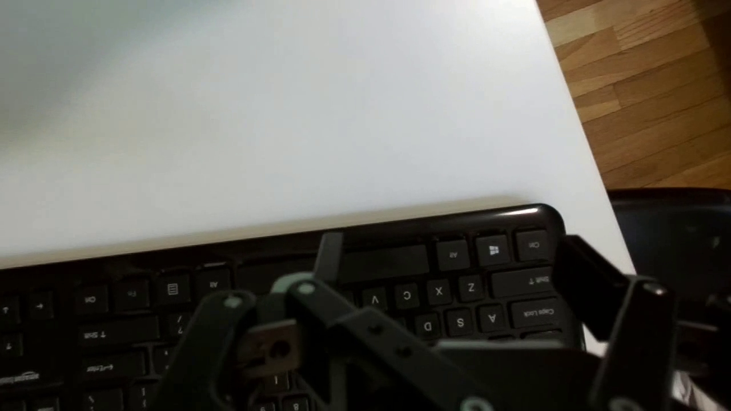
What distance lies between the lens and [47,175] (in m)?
0.26

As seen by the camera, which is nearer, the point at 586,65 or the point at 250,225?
the point at 250,225

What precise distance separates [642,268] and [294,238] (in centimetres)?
25.9

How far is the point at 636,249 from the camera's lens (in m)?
0.31

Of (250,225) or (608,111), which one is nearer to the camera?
(250,225)

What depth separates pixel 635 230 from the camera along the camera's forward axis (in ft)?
1.03

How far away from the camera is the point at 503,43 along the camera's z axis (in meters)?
0.26

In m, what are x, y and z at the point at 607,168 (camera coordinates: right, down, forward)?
(0.567, -0.093, 0.994)

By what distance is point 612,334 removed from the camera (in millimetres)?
90

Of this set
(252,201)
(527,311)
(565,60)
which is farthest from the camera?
(565,60)

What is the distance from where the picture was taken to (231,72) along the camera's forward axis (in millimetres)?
263

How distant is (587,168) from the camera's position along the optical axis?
262mm

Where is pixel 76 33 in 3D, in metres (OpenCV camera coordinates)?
(-0.181, -0.108, 0.261)

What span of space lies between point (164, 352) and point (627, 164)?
3.500ft

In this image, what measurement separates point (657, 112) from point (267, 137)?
3.473 ft

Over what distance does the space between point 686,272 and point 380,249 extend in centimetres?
24.9

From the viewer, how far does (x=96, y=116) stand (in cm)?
26.2

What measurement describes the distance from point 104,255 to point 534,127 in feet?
0.92

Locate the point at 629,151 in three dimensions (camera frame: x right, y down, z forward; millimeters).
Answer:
(619, -132, 993)

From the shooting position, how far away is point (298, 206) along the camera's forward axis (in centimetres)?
26.2

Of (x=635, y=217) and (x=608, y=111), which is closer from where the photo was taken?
(x=635, y=217)

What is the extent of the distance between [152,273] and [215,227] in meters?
0.04

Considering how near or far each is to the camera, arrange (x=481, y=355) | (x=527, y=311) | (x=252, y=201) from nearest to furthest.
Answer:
(x=481, y=355) < (x=527, y=311) < (x=252, y=201)
